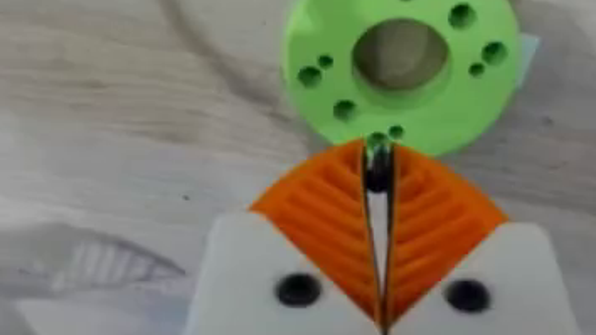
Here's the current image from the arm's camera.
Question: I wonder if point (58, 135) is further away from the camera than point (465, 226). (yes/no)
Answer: yes

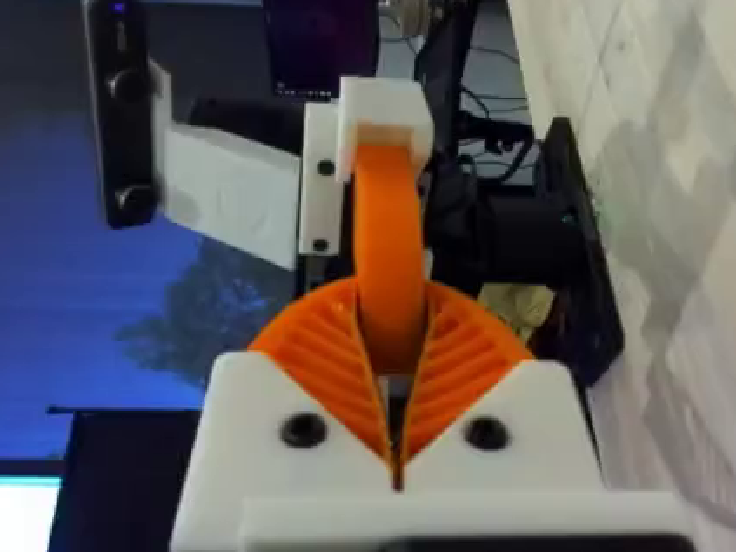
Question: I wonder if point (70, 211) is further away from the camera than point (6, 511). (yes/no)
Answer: yes

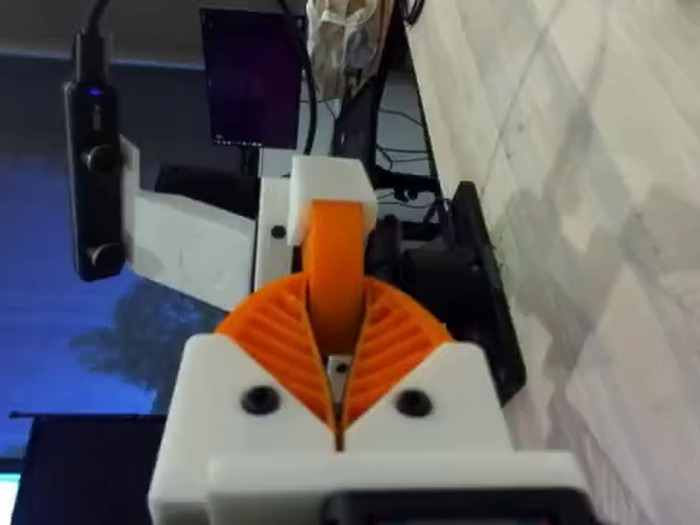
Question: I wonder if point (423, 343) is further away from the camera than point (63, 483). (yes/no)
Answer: no

